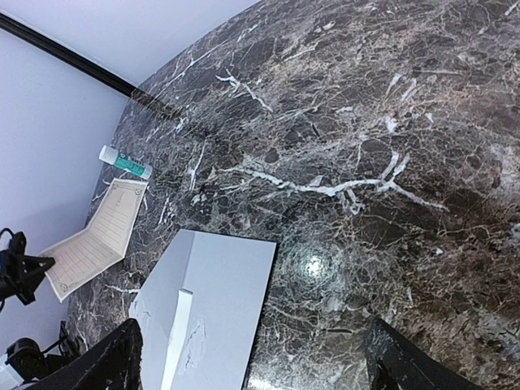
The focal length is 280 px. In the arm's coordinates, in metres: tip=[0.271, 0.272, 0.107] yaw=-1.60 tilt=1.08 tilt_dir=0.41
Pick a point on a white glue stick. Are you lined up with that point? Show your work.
White glue stick: pixel (109, 154)
Going straight down, the gripper lands at: (347, 328)
Error right in the image ≈ -0.294 m
Error up in the image ≈ 0.233 m
Image right, in the arm's axes = (cos(yaw), sin(yaw)) = (cos(-1.60), sin(-1.60)) = (-0.029, -1.000)
Image up, in the arm's axes = (-sin(yaw), cos(yaw)) = (1.000, -0.029)
Move = error right × image right + error up × image up = -0.294 × (-0.029, -1.000) + 0.233 × (1.000, -0.029) = (0.242, 0.287) m
New position = tip + move = (0.271, 0.272) + (0.242, 0.287) = (0.513, 0.559) m
Length of the move = √(0.242² + 0.287²) = 0.375 m
Lined up (within 0.02 m)? 0.375 ≥ 0.02, so no
